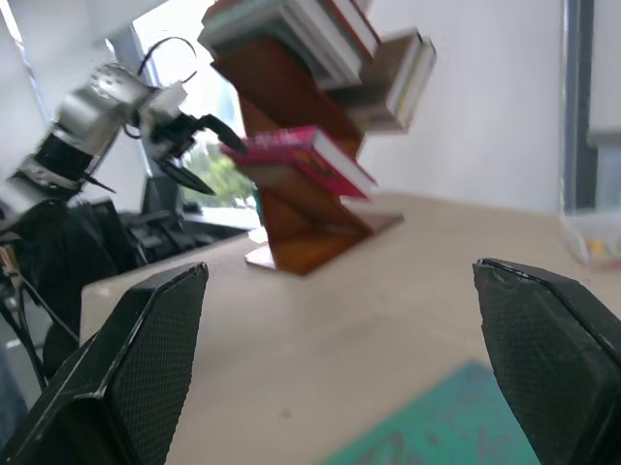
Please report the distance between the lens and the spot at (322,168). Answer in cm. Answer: 54.3 centimetres.
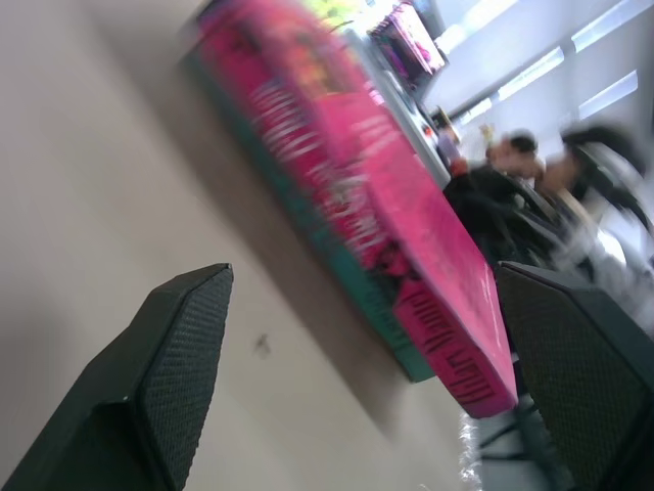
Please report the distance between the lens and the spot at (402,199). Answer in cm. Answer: 22.8 centimetres.
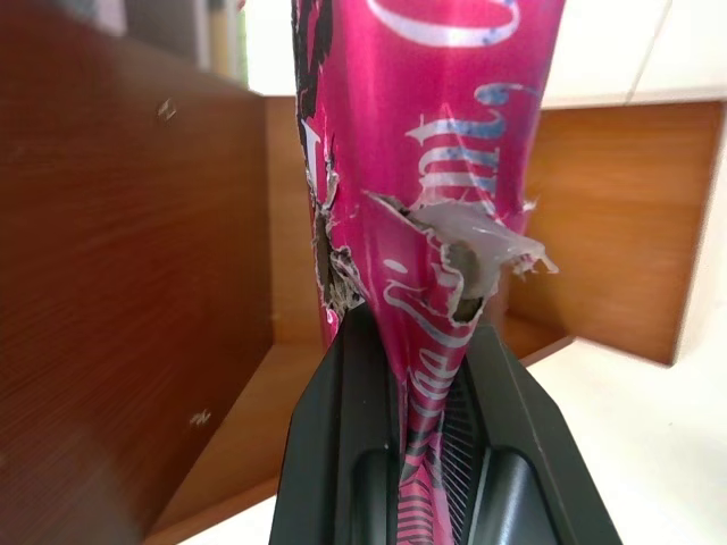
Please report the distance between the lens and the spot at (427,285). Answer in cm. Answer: 6.2 centimetres.
